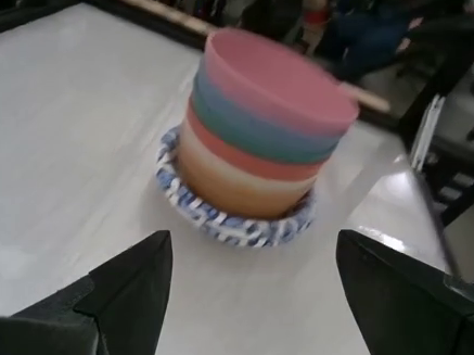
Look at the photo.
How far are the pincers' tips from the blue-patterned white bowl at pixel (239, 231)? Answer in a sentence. From the fingertips, the distance to the blue-patterned white bowl at pixel (239, 231) comes to 21.5 centimeters.
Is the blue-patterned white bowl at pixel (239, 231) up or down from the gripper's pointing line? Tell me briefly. Shift down.
